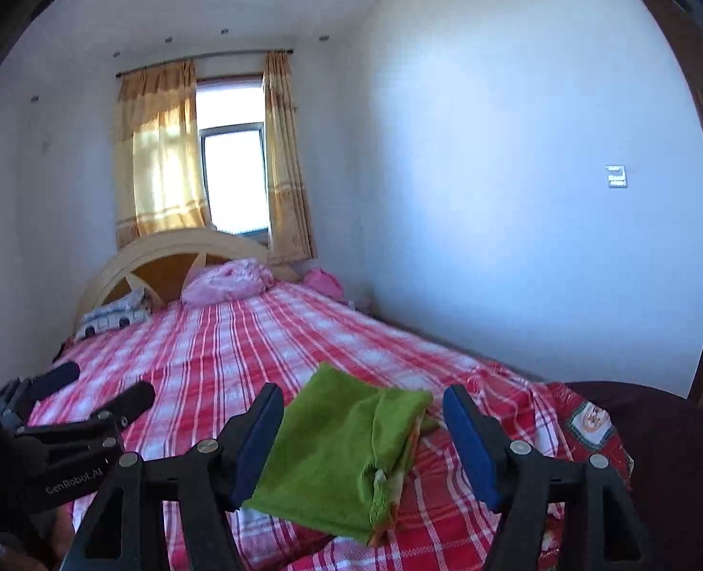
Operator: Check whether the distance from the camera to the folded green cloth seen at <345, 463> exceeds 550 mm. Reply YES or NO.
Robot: NO
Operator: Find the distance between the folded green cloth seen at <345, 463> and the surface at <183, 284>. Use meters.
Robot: 1.977 m
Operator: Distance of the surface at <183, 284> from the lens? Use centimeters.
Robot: 185.5 cm
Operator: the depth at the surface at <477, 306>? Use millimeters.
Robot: 1513 mm
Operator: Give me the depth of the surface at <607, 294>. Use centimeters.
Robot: 82.8 cm
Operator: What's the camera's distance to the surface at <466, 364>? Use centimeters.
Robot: 56.4 cm
